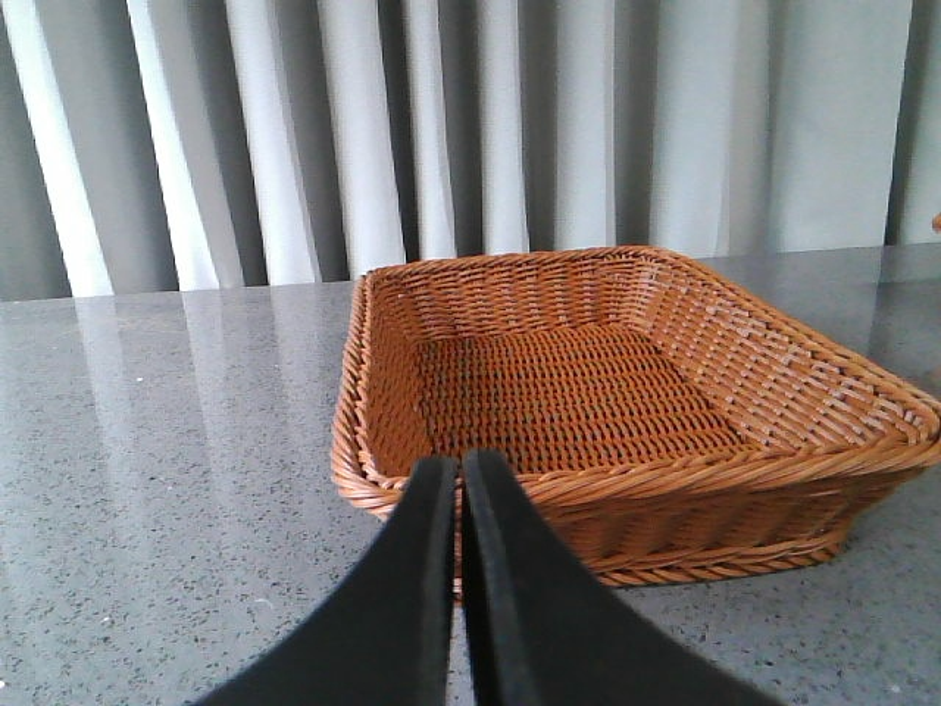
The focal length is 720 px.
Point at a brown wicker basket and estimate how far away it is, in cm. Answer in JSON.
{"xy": [375, 368], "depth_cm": 37.2}
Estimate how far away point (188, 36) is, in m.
0.682
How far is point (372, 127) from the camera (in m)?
0.718
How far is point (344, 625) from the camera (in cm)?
6.8
